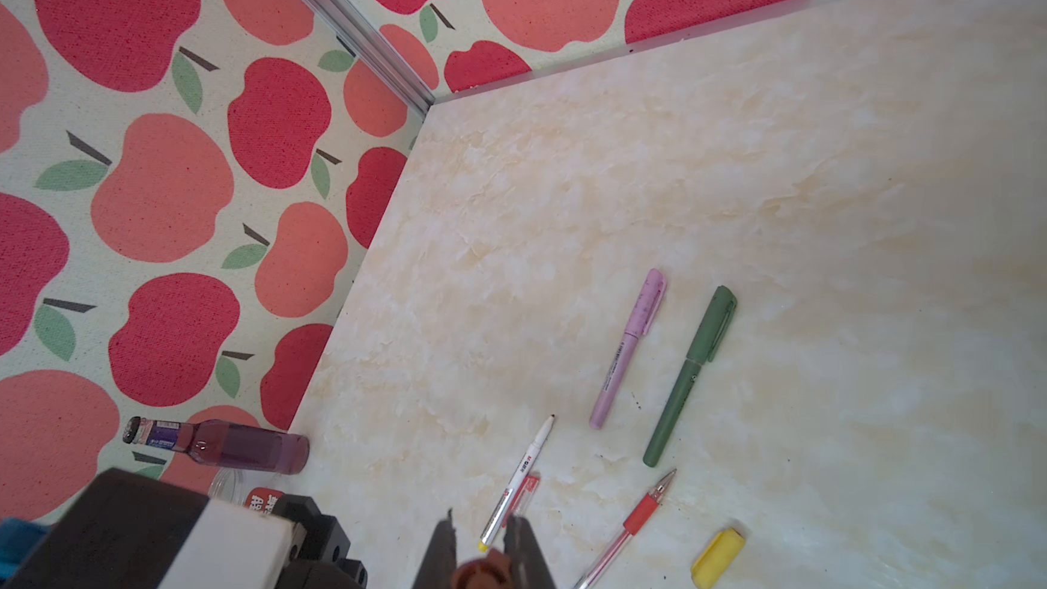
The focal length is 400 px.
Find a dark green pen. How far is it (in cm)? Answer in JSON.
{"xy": [720, 310], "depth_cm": 30.4}
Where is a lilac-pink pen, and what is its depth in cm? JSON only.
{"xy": [652, 292], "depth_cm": 34.3}
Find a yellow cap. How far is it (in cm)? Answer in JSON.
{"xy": [708, 568], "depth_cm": 25.7}
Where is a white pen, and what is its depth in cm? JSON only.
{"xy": [543, 433], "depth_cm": 36.8}
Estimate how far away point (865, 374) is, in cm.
25.0
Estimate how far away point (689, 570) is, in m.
0.271
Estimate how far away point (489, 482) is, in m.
0.389
